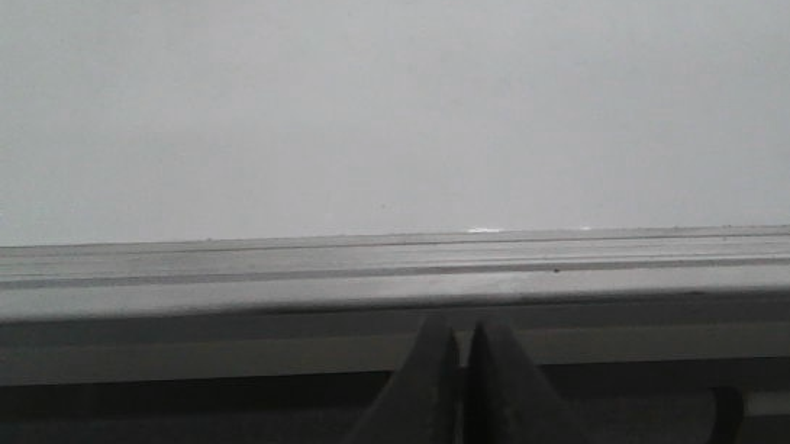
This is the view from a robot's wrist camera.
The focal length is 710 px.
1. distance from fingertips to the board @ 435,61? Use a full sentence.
From the end effector fingertips to the board @ 435,61 it is 4 inches.
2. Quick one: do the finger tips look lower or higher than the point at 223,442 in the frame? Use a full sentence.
In the frame, the finger tips appear higher than the point at 223,442.
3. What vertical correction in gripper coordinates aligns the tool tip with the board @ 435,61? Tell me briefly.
It's 1 inch up.
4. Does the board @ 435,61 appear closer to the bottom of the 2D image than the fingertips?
No.
